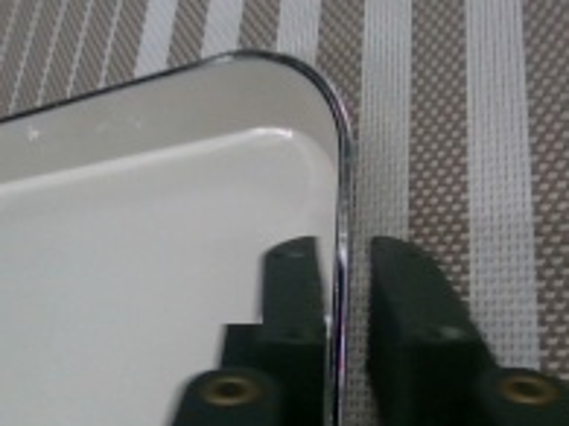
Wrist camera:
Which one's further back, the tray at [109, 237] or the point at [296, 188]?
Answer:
The tray at [109, 237].
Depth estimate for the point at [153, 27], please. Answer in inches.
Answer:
7.2 in.
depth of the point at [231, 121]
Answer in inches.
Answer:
5.7 in.
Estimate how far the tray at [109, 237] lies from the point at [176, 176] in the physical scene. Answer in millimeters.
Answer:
23 mm.
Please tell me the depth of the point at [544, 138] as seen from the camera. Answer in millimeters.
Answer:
114 mm.
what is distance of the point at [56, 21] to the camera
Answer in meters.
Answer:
0.207 m.
